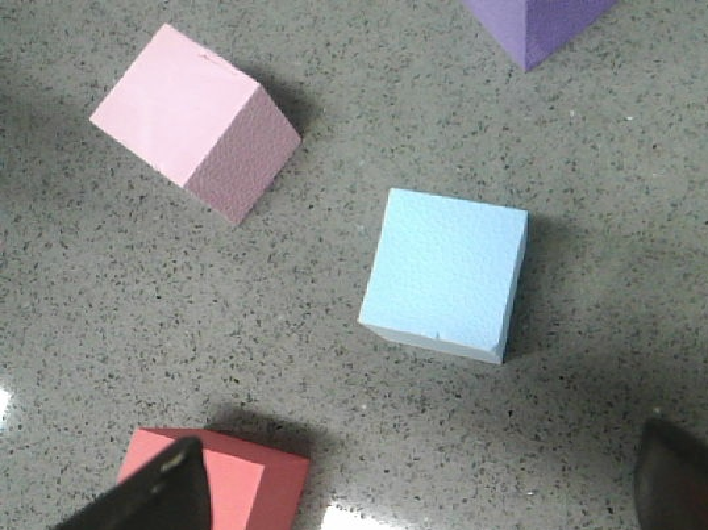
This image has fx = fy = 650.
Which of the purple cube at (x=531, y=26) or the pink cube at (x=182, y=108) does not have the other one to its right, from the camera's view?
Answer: the purple cube
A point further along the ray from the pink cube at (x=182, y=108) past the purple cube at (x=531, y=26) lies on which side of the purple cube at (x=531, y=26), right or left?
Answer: right
